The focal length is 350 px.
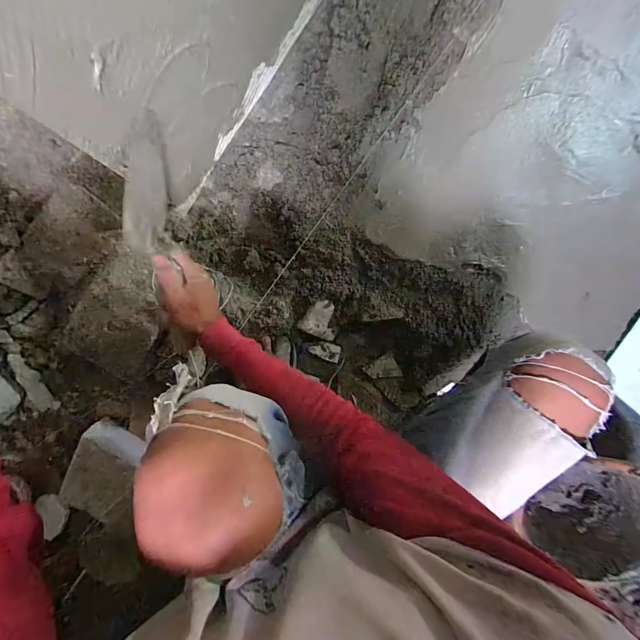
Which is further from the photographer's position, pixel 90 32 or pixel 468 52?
pixel 468 52

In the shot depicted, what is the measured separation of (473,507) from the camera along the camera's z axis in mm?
302

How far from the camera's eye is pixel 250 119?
22.55 inches

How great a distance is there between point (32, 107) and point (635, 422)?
102.7 cm

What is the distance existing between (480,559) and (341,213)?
49.1cm

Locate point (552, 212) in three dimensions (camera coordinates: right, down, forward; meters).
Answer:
(0.725, -0.334, 1.081)

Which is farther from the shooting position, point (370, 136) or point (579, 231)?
point (579, 231)

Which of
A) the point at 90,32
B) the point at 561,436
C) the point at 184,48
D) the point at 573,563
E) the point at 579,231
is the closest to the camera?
the point at 90,32

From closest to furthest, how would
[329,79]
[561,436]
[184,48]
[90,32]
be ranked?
[90,32] < [561,436] < [184,48] < [329,79]

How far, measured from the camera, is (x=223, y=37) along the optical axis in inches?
16.91

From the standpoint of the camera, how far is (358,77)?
22.40 inches

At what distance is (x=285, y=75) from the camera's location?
57.6 centimetres

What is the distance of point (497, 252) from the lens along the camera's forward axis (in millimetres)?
625

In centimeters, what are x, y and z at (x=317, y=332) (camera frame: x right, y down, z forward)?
(-0.5, 2.3, 64.3)

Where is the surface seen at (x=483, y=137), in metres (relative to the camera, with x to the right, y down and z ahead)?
(0.280, -0.312, 0.593)

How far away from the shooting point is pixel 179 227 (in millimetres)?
597

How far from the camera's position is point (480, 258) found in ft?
2.009

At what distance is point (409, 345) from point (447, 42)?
0.522 meters

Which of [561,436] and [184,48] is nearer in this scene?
[561,436]

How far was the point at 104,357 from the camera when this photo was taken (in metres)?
0.570

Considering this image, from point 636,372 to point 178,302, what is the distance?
1.026 m

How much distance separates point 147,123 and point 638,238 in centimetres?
101.2

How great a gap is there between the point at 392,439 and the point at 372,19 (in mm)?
655
